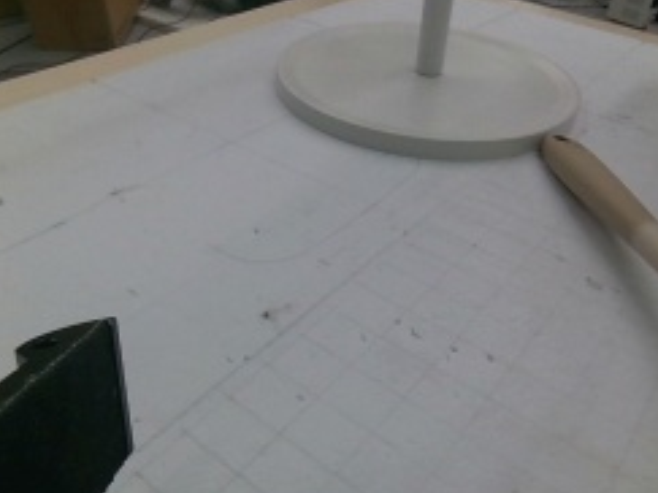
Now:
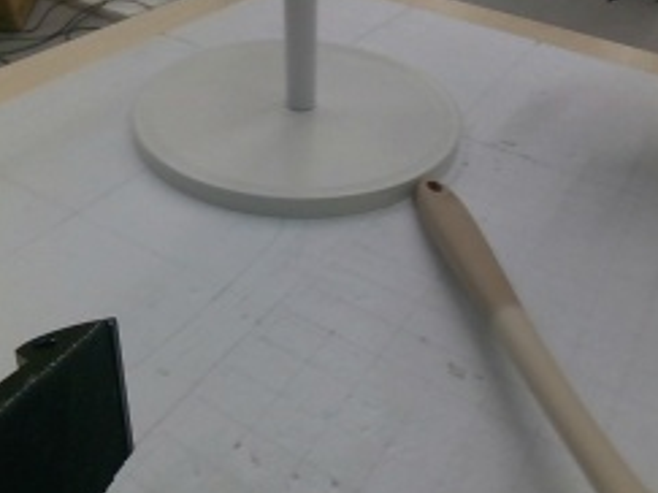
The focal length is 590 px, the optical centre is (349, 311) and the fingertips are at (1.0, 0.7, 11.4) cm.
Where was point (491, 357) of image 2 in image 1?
[626, 277]
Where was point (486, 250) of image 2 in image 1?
[619, 186]
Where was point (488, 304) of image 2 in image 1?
[627, 224]
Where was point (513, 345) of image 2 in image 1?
[654, 254]
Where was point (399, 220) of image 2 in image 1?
[527, 167]
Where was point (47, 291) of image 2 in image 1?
[213, 197]
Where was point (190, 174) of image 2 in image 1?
[336, 116]
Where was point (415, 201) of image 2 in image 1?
[541, 153]
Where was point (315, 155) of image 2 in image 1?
[446, 110]
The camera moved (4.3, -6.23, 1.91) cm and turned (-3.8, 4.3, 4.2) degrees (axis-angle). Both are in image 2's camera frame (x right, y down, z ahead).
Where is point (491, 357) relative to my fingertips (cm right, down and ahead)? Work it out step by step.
Match in image 1: (626, 277)
Lens distortion: small
Without the rotation = (626, 277) rotated by (3.8, -4.3, -4.2) degrees = (571, 221)
Parallax in y = 221 - 357 = -136 px
Pixels from centre = 221 - 311 = -90 px
Depth = (focal length * move down - pixels from centre * move ahead) / parallax = (590 * (-6.23) - (-90) * 1.91) / (-136) = (-3675.7 - (-171.9)) / (-136) = -3503.8 / (-136) = 25.8 cm
Right of the camera = (x - centre x) * depth / focal length = (491 - 349) * 25.8 / 590 = 6.2 cm
Down from the camera = (y - centre y) * depth / focal length = (357 - 311) * 25.8 / 590 = 2.0 cm
From the fingertips = (right, down, depth) - fingertips = (6.2, 2.0, 25.8) - (1.0, 0.7, 11.4) = (5.2, 1.3, 14.4) cm
Between the fingers? no
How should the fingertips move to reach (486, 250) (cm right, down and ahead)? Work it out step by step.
Match in image 1: (619, 186)
Lens distortion: small
Without the rotation = (619, 186) rotated by (3.8, -4.3, -4.2) degrees = (560, 131)
Parallax in y = 131 - 250 = -119 px
Pixels from centre = 131 - 311 = -180 px
Depth = (focal length * move down - pixels from centre * move ahead) / parallax = (590 * (-6.23) - (-180) * 1.91) / (-119) = (-3675.7 - (-343.8)) / (-119) = -3331.9 / (-119) = 28.0 cm
Right of the camera = (x - centre x) * depth / focal length = (486 - 349) * 28.0 / 590 = 6.5 cm
Down from the camera = (y - centre y) * depth / focal length = (250 - 311) * 28.0 / 590 = -2.9 cm
From the fingertips = (right, down, depth) - fingertips = (6.5, -2.9, 28.0) - (1.0, 0.7, 11.4) = (5.5, -3.6, 16.6) cm
Between the fingers? no
